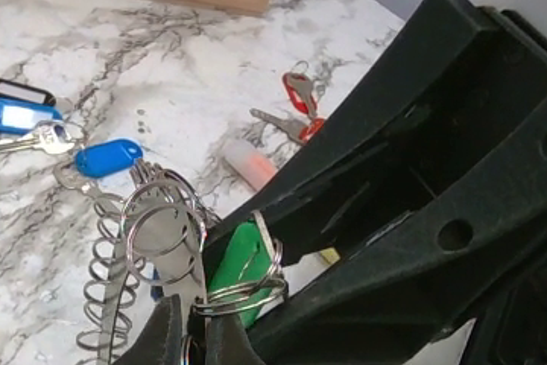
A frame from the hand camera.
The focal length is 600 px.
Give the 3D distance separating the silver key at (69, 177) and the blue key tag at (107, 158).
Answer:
28mm
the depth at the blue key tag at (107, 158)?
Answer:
375mm
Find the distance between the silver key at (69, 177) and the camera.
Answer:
362mm
